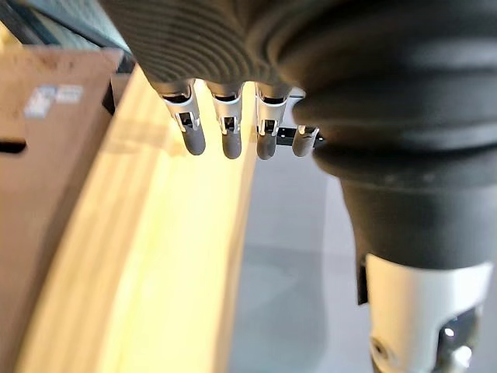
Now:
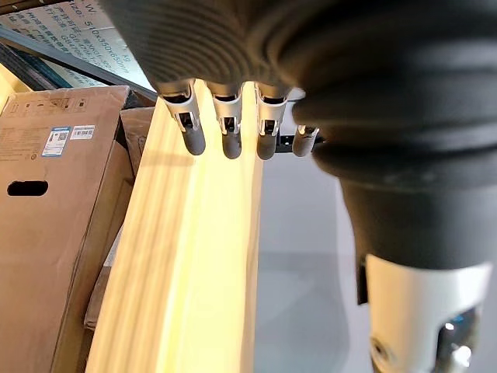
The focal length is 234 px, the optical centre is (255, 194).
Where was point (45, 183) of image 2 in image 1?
[24, 141]
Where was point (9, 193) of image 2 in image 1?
out of view
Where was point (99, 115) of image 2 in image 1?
[88, 77]
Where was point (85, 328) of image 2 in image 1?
hidden
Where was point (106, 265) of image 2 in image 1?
hidden
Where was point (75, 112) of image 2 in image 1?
[64, 72]
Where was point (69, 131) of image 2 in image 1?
[55, 91]
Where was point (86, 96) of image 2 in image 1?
[77, 57]
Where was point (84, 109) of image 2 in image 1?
[73, 70]
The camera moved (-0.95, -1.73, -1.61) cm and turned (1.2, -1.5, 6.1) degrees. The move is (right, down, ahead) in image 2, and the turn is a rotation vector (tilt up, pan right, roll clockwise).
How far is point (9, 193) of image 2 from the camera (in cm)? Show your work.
Match in image 1: out of view, so can't triangulate
Depth by eye ~ 42.0 cm
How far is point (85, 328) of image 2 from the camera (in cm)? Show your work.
Match in image 1: hidden, so can't triangulate
Depth by eye ~ 37.3 cm
